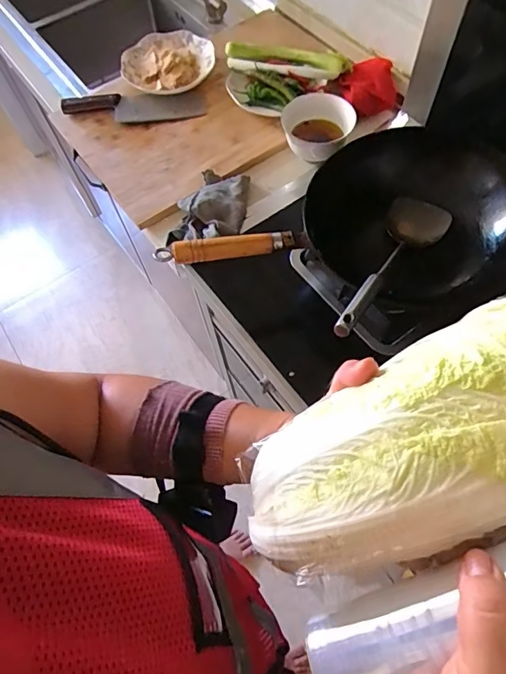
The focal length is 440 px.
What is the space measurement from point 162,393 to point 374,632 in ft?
0.78

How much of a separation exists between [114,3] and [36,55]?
302 millimetres

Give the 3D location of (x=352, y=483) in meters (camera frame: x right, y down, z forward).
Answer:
(0.059, 0.087, 0.259)

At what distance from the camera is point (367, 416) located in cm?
26.8

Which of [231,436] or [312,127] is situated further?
[312,127]

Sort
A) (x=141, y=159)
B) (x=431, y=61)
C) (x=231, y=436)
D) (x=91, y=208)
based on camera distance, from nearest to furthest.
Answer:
(x=231, y=436) < (x=431, y=61) < (x=141, y=159) < (x=91, y=208)

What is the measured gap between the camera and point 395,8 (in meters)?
0.87

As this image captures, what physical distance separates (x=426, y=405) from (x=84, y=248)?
1.73m

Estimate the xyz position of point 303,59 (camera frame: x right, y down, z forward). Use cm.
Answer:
(9.9, -54.6, 86.2)

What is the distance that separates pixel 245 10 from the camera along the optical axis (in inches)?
43.28

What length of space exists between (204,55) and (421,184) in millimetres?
572

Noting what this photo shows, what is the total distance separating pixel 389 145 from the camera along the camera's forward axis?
2.151ft

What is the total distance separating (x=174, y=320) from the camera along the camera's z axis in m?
1.48

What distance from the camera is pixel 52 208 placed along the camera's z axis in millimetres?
1886

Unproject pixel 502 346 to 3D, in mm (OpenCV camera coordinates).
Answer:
(140, 5, 246)

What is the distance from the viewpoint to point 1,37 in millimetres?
1281

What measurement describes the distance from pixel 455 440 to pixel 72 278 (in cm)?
184.0

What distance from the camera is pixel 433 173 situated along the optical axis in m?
0.67

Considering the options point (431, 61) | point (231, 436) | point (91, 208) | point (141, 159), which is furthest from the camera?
point (91, 208)

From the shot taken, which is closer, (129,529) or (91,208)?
(129,529)

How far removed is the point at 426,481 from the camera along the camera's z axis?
243 mm

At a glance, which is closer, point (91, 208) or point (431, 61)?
point (431, 61)

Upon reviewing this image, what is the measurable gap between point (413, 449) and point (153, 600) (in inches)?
6.81
